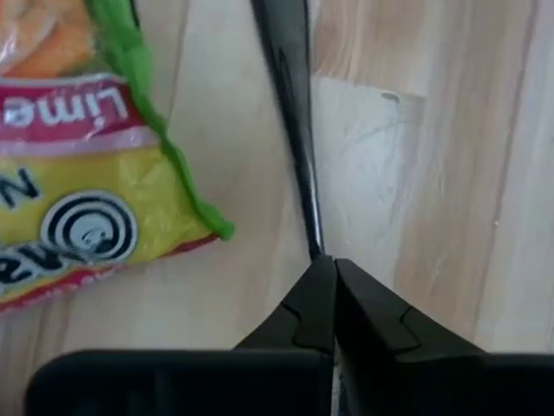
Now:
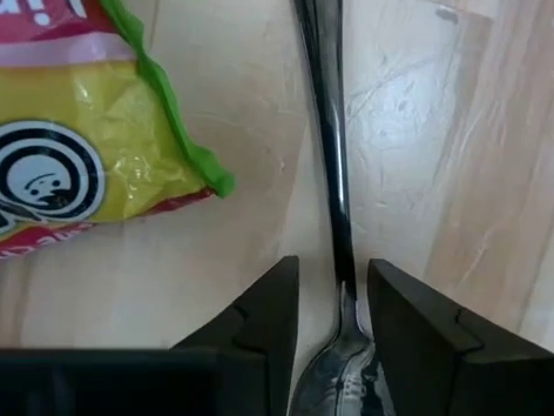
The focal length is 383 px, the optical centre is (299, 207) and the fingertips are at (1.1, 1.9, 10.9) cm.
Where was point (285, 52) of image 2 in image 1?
[270, 128]
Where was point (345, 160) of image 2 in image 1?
[319, 208]
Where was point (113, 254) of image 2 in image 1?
[137, 291]
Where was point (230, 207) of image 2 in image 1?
[230, 250]
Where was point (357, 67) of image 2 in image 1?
[324, 138]
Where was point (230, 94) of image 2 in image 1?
[228, 163]
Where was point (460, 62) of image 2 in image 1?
[404, 130]
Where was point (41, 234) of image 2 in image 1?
[85, 274]
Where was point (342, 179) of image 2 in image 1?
[317, 223]
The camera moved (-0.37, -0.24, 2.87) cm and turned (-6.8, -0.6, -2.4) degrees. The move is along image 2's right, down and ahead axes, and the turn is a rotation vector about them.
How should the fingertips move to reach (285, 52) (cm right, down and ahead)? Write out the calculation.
In image 1: (270, 128)
Lens distortion: small
With the camera's turn undone = (270, 128) rotated by (6.8, 0.6, 2.4) degrees = (278, 78)
Shift in y = 78 - 52 = 26 px
Pixels from centre = 78 - 207 = -129 px
Depth = (focal length * move down - pixels from centre * move ahead) / shift = (383 * (-0.24) - (-129) * 2.87) / 26 = (-91.92 - (-370.23)) / 26 = 278.31 / 26 = 10.7 cm
Right of the camera = (x - centre x) * depth / focal length = (285 - 299) * 10.7 / 383 = -0.4 cm
Down from the camera = (y - centre y) * depth / focal length = (52 - 207) * 10.7 / 383 = -4.3 cm
Offset = (right, down, depth) - fingertips = (-0.4, -4.3, 10.7) - (1.1, 1.9, 10.9) = (-1.5, -6.2, -0.2) cm
Between the fingers? no
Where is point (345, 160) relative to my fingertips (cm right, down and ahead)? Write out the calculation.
In image 1: (319, 208)
Lens distortion: small
With the camera's turn undone = (319, 208) rotated by (6.8, 0.6, 2.4) degrees = (324, 163)
Shift in x = 324 - 345 = -21 px
Pixels from centre = 324 - 299 = 25 px
Depth = (focal length * move right - pixels from centre * move ahead) / shift = (383 * (-0.37) - 25 * 2.87) / (-21) = (-141.71 - 71.75) / (-21) = -213.46 / (-21) = 10.2 cm
Right of the camera = (x - centre x) * depth / focal length = (345 - 299) * 10.2 / 383 = 1.2 cm
Down from the camera = (y - centre y) * depth / focal length = (160 - 207) * 10.2 / 383 = -1.3 cm
Offset = (right, down, depth) - fingertips = (1.2, -1.3, 10.2) - (1.1, 1.9, 10.9) = (0.1, -3.2, -0.7) cm
Between the fingers? no
